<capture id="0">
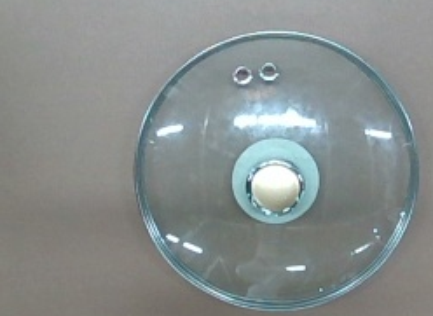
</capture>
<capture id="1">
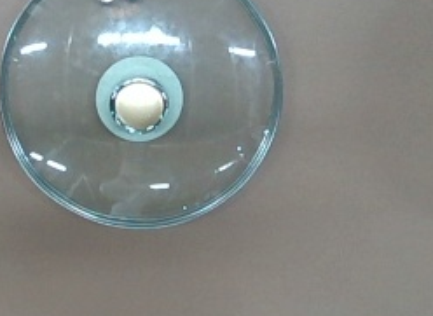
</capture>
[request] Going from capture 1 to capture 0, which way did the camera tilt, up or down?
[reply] up
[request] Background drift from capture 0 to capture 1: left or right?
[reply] left
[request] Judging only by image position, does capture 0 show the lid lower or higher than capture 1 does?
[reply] lower
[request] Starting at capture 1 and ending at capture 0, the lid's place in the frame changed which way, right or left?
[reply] right
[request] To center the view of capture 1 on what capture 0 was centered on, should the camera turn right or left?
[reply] left
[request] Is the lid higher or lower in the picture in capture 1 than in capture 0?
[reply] higher
